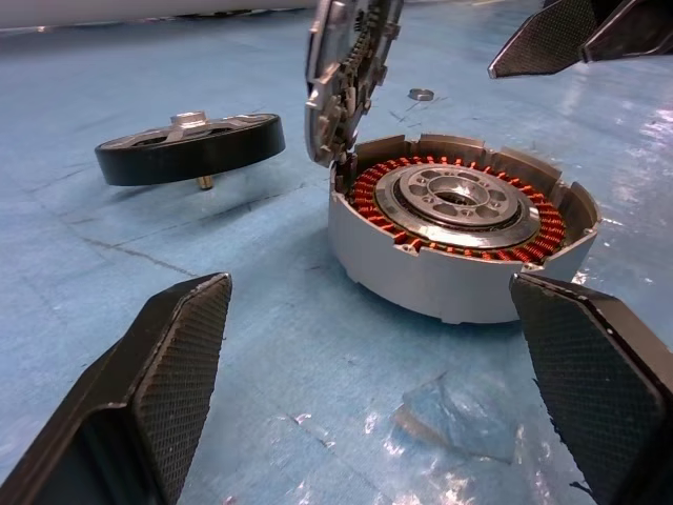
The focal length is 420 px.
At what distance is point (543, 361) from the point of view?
0.304 feet

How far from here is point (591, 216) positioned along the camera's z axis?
0.451ft

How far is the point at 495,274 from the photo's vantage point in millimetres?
115

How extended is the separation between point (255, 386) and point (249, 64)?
1.123 feet

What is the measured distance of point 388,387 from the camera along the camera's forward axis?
0.391 ft

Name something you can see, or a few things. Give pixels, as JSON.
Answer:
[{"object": "small dark ring", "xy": [422, 95]}]

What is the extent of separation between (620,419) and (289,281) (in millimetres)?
108

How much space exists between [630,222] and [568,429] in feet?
0.525

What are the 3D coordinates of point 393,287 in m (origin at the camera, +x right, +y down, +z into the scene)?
(0.017, 0.009, 0.128)

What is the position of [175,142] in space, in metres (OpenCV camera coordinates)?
(-0.061, -0.043, 0.156)

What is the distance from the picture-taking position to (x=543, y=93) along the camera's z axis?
0.357 metres

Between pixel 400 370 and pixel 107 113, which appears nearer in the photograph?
pixel 400 370

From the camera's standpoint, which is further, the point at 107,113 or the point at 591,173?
the point at 107,113

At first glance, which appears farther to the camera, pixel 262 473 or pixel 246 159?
pixel 246 159

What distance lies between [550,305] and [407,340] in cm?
5.5

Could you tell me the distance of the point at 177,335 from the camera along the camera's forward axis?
7.1 centimetres

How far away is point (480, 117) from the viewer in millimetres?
303

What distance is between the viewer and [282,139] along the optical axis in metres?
0.189
